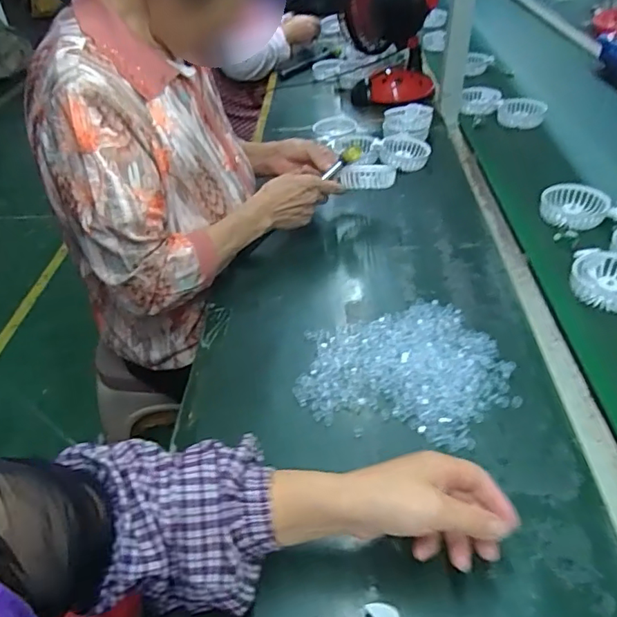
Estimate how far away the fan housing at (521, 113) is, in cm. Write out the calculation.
Endpoints: (495, 113), (546, 113)
Real size ≈ 10.7 cm
Size in pixels = 546 - 495 = 51 px
Focal length ≈ 510 px
Distance = focal length · real size / size in pixels = 510 · 10.7 / 51 = 107.0 cm
